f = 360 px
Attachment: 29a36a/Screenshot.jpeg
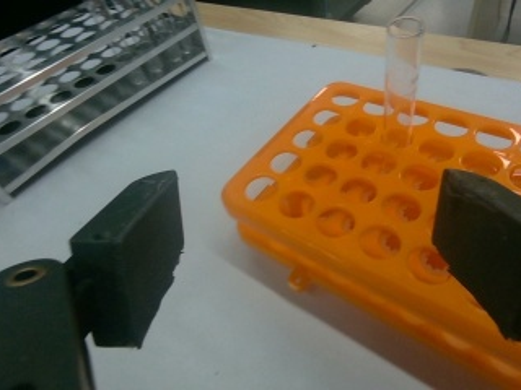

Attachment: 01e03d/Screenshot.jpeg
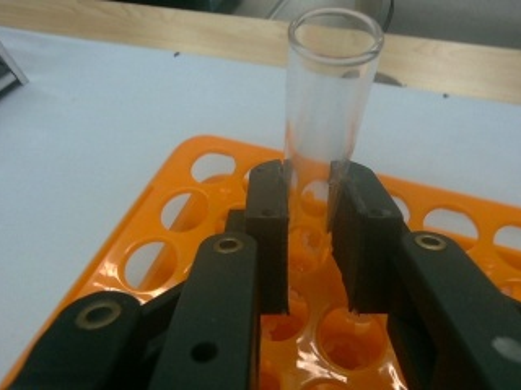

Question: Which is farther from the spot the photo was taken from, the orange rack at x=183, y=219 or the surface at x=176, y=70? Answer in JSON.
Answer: {"estimate": "surface at x=176, y=70"}

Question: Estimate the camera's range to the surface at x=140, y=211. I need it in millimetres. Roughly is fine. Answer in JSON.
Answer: {"estimate_mm": 131}

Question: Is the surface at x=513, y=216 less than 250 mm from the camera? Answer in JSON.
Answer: {"estimate": true}

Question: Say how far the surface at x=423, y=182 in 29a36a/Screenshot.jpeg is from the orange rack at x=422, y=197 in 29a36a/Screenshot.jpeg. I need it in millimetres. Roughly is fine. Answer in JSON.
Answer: {"estimate_mm": 12}

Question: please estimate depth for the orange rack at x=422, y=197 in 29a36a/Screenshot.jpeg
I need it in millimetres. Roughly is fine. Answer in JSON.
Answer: {"estimate_mm": 163}

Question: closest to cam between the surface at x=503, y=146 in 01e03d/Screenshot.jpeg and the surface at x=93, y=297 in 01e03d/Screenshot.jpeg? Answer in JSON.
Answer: {"estimate": "surface at x=93, y=297 in 01e03d/Screenshot.jpeg"}

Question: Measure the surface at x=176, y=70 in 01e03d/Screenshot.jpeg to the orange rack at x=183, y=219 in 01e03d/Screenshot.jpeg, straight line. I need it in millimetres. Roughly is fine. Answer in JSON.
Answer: {"estimate_mm": 175}

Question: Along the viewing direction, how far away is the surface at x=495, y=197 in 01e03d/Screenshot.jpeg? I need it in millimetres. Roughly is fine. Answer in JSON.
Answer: {"estimate_mm": 174}

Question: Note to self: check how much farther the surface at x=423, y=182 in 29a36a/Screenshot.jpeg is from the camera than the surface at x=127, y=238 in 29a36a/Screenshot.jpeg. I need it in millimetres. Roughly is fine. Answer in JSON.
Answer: {"estimate_mm": 100}

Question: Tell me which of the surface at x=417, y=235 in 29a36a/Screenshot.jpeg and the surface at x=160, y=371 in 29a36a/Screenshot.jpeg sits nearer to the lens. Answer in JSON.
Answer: {"estimate": "surface at x=417, y=235 in 29a36a/Screenshot.jpeg"}

